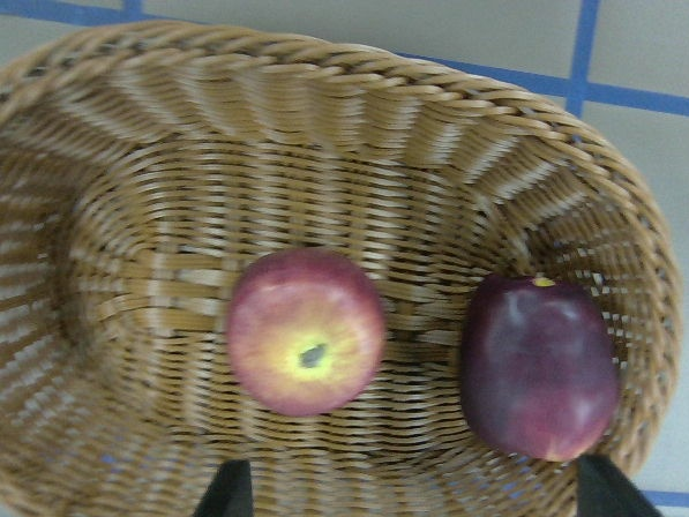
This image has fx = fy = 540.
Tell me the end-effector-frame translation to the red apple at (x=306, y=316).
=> Move 0.039 metres left, 0.036 metres up and 0.059 metres forward.
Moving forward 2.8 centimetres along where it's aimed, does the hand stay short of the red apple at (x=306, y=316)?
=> Yep
